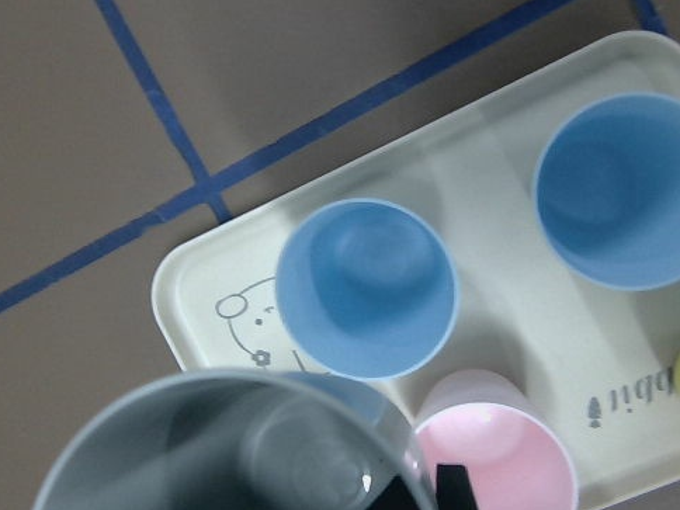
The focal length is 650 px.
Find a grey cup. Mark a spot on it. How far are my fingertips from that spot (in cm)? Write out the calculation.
Where the fingertips would meet: pixel (421, 504), depth ≈ 16.0 cm
Grey cup: pixel (200, 495), depth ≈ 18.4 cm
Ahead = object depth - fingertip depth = 18.4 - 16.0 = 2.4 cm
Right of the fingertips ≈ -6.1 cm
Down from the fingertips ≈ 0.6 cm
Straight-line distance = √(ahead² + right² + down²) = √(2.4² + (-6.1)² + 0.6²) = 6.6 cm
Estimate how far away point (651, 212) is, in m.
0.303
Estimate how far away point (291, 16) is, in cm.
33.5
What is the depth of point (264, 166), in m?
0.349
